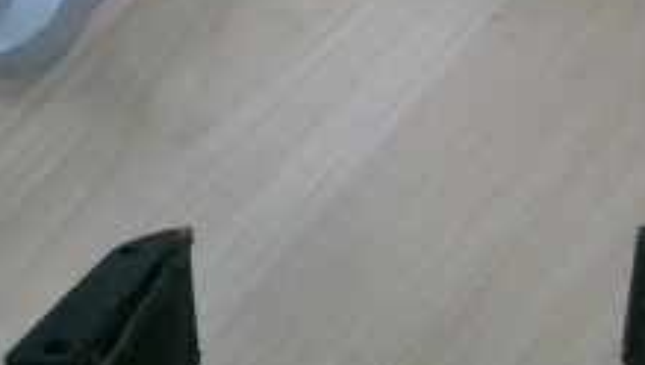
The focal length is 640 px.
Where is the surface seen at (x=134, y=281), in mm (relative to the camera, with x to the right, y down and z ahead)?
(-24, 13, 84)

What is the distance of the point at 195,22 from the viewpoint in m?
0.247

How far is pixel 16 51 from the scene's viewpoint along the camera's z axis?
23.3cm

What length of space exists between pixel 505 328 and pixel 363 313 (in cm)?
4.7

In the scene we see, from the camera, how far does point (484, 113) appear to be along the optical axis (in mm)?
228

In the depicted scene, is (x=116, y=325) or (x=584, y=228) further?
(x=584, y=228)

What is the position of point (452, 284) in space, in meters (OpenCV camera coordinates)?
(0.043, 0.034, 0.210)

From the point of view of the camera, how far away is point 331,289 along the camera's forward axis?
212 mm

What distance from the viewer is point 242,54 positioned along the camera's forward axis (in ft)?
0.792

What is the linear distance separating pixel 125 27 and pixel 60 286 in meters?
0.098

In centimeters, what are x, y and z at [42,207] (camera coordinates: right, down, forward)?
(-9.7, 0.9, 22.7)

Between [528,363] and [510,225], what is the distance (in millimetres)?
46

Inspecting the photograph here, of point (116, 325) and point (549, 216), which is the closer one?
point (116, 325)

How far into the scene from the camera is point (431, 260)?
0.213 metres

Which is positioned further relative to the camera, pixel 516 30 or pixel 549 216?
pixel 516 30

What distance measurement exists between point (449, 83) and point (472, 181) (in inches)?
1.49

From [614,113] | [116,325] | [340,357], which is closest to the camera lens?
[116,325]

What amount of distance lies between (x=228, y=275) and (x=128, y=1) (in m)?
0.114

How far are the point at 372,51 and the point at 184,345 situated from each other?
0.165m

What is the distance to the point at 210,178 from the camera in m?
0.227

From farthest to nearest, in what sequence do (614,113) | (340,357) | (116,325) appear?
(614,113) > (340,357) > (116,325)

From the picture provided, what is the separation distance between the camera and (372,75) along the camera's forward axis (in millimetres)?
236

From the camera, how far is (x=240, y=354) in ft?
0.679
